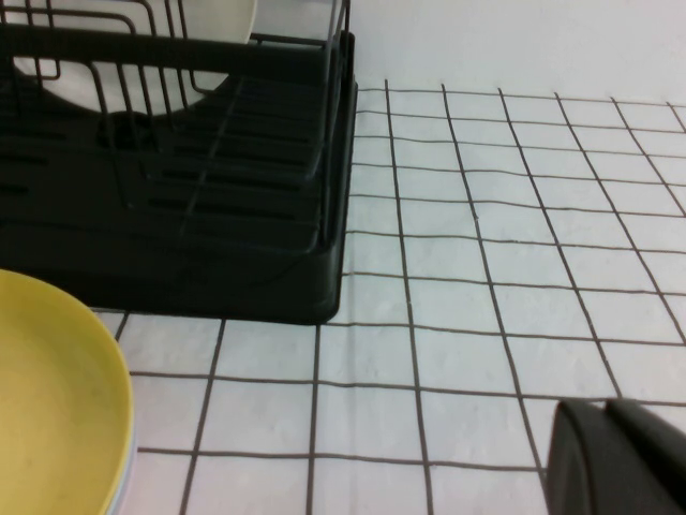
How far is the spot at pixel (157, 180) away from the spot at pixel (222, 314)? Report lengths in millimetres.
About 93 millimetres.
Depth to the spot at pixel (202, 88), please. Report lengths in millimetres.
About 501 millimetres.
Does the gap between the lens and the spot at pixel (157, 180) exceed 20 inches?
No.
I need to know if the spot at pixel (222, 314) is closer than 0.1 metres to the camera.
No.
